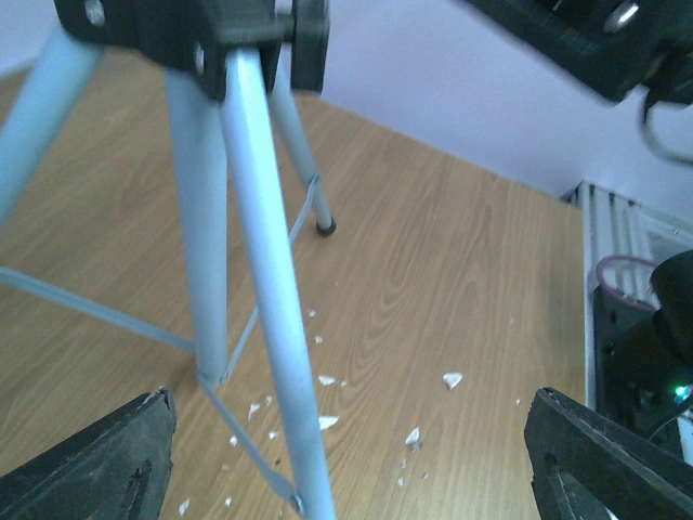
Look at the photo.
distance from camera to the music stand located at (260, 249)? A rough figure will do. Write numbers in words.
One hundred nineteen millimetres

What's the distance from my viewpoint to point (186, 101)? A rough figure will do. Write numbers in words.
One hundred thirty-three millimetres

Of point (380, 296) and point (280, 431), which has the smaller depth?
Point (280, 431)

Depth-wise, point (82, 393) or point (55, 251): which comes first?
Point (82, 393)

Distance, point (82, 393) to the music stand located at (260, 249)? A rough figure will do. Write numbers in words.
Two hundred fifty-two millimetres

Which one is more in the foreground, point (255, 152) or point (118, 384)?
Point (255, 152)

